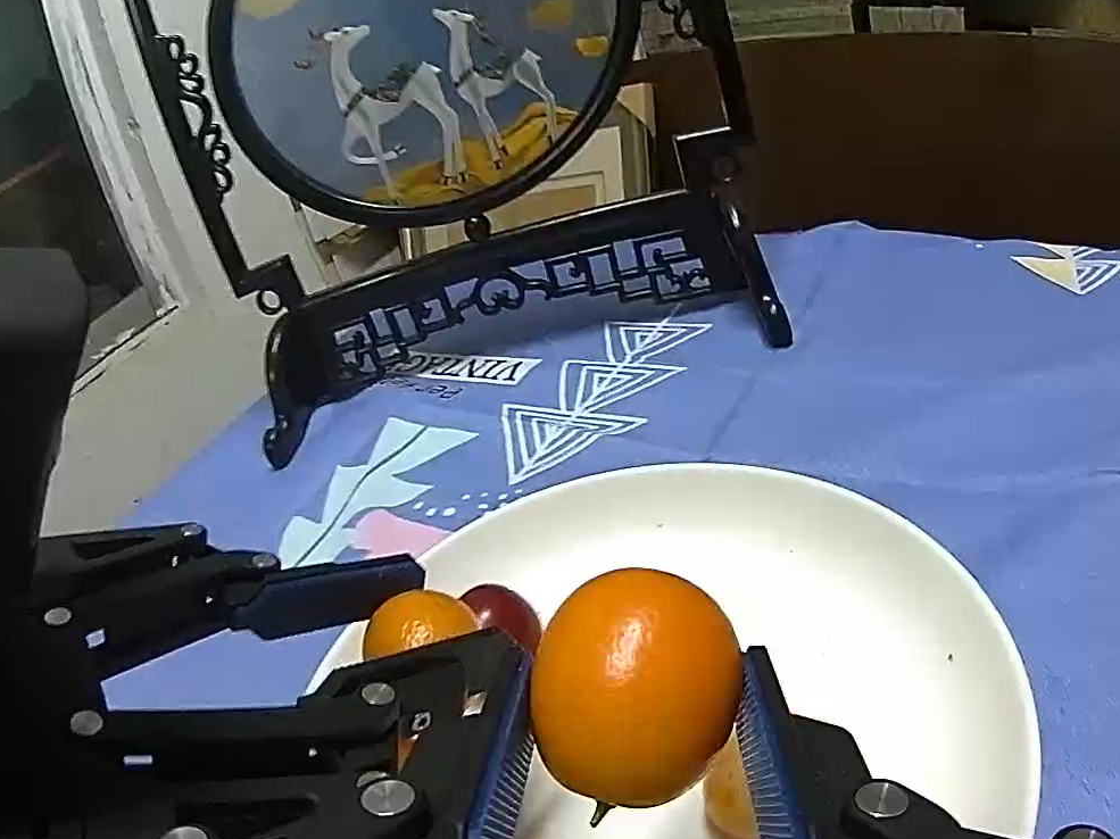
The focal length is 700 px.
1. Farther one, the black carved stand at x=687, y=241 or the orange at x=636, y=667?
the black carved stand
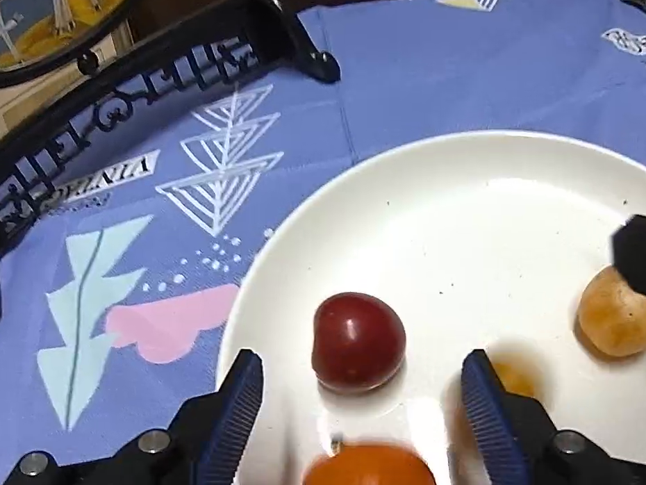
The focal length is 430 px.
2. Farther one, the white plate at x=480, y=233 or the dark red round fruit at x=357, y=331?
the white plate
